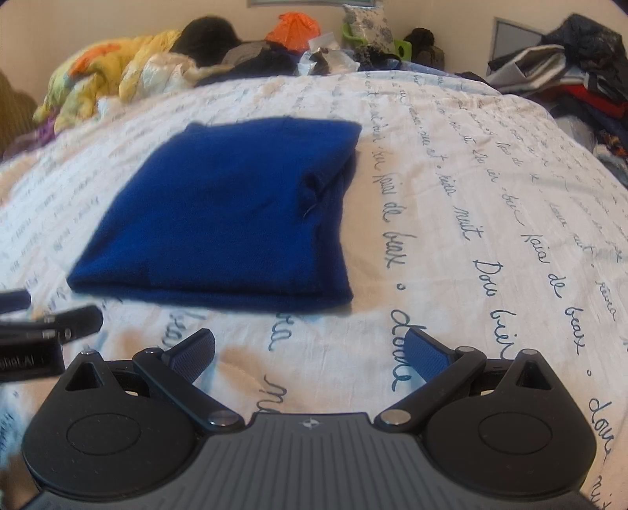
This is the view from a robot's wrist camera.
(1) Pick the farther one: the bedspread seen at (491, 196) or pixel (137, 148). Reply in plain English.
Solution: Between the bedspread seen at (491, 196) and pixel (137, 148), the one lying at greater depth is pixel (137, 148).
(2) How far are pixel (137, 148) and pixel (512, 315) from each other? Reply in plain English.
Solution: The straight-line distance between pixel (137, 148) and pixel (512, 315) is 50.4 cm.
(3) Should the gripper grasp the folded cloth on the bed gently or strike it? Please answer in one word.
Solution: Gently
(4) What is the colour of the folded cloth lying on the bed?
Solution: The folded cloth is dark blue.
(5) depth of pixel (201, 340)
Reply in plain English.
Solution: The depth of pixel (201, 340) is 11.4 cm.
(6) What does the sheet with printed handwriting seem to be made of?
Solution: Woven fabric, possibly cotton.
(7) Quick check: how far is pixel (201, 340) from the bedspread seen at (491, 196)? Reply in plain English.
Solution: Measured point to point, pixel (201, 340) and the bedspread seen at (491, 196) are 27.8 cm apart.
